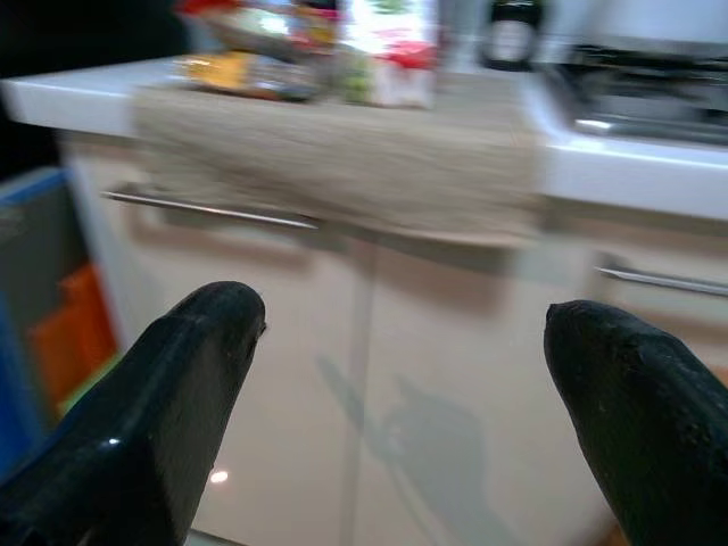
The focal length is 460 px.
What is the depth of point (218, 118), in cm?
36.4
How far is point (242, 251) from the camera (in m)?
0.45
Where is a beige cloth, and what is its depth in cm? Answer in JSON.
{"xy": [448, 173], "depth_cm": 33.4}
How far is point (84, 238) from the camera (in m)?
0.49
